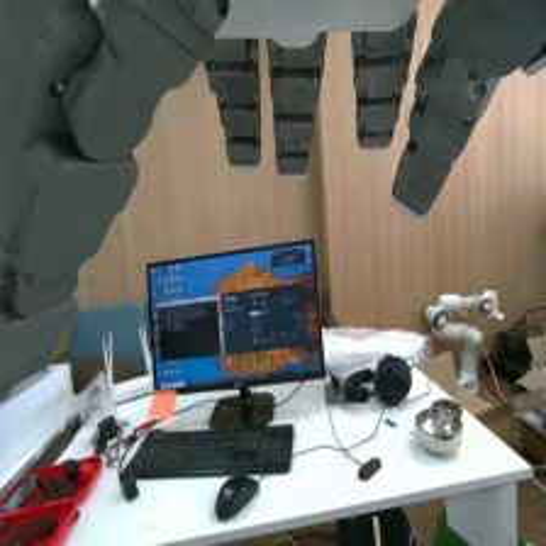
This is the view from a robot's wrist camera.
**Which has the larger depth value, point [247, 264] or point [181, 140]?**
Point [181, 140]

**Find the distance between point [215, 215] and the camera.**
Approximately 274 cm

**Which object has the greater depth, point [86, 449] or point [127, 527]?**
Point [86, 449]

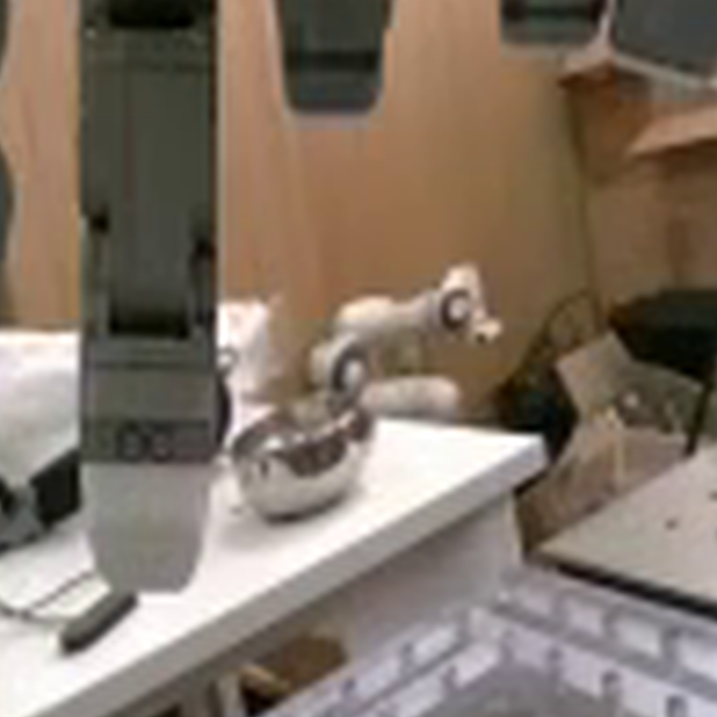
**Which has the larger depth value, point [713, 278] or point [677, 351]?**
Point [713, 278]

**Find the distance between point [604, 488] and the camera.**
Approximately 220 cm

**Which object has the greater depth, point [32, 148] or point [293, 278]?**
Point [293, 278]

